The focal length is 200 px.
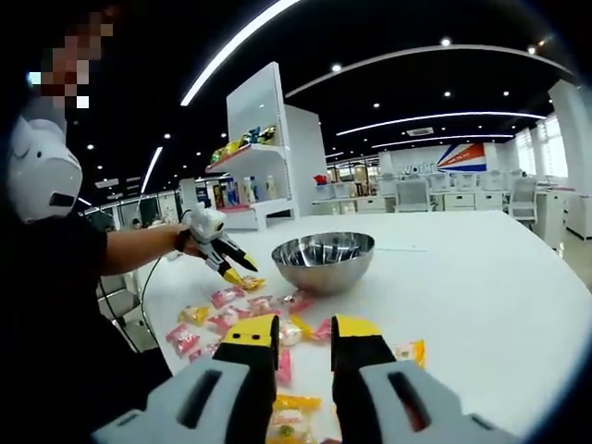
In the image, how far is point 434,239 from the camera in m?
0.527

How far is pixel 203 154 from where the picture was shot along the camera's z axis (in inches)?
197.89

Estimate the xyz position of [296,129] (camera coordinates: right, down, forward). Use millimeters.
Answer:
(-140, -1670, 3181)

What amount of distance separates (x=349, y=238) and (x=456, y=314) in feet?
0.907

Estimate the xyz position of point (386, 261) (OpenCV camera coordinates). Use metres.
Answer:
(0.205, 0.095, 0.455)

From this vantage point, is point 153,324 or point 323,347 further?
point 153,324

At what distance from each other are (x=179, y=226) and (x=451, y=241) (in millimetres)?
756

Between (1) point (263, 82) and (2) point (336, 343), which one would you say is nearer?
(2) point (336, 343)

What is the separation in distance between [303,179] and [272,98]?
6.467ft

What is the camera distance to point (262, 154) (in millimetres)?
1253

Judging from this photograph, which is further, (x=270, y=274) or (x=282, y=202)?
(x=282, y=202)

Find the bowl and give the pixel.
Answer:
(324, 264)

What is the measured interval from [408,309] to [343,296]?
0.408ft

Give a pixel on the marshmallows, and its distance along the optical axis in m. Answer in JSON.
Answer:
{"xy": [227, 298], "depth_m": 0.365}

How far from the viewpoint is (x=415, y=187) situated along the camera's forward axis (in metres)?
2.026

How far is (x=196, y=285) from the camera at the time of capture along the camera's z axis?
463 millimetres

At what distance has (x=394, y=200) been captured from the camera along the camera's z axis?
2.308m

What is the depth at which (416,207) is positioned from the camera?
2097mm

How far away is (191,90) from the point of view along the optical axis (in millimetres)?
1828
